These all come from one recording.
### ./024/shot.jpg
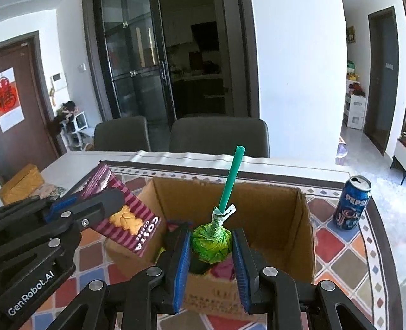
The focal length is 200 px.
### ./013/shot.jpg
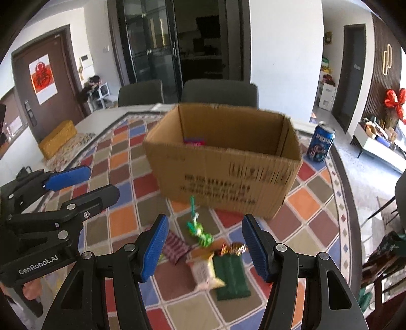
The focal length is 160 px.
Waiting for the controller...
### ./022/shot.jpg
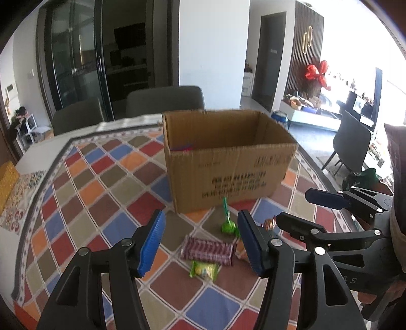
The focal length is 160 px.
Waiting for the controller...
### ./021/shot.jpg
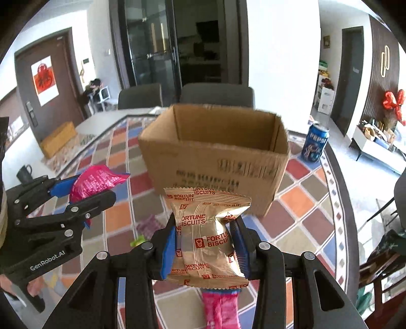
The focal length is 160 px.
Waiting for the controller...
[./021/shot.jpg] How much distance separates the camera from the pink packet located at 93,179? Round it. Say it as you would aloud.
twelve centimetres
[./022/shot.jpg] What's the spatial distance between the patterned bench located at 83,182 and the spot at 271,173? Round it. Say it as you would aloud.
forty-seven centimetres
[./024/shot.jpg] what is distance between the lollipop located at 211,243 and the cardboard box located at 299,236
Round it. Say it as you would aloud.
eighteen centimetres
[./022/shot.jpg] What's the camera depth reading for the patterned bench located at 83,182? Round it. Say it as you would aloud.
thirty-five centimetres
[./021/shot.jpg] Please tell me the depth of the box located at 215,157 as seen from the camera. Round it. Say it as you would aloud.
twenty-one centimetres
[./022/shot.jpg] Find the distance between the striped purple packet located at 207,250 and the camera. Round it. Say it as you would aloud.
twenty-five centimetres
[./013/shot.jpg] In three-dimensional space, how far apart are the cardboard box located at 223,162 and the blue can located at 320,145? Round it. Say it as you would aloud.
thirty-one centimetres
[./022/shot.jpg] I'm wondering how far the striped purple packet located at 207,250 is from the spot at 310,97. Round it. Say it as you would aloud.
two hundred ninety centimetres
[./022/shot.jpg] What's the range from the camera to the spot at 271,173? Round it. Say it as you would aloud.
twenty-seven centimetres
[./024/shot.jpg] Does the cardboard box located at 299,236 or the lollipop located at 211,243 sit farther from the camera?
the cardboard box
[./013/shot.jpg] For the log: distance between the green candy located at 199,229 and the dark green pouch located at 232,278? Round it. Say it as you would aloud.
ten centimetres
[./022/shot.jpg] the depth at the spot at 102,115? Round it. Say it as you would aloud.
sixty-eight centimetres
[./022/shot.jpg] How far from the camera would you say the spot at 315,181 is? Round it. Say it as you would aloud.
thirty-eight centimetres
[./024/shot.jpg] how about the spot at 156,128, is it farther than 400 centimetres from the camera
no
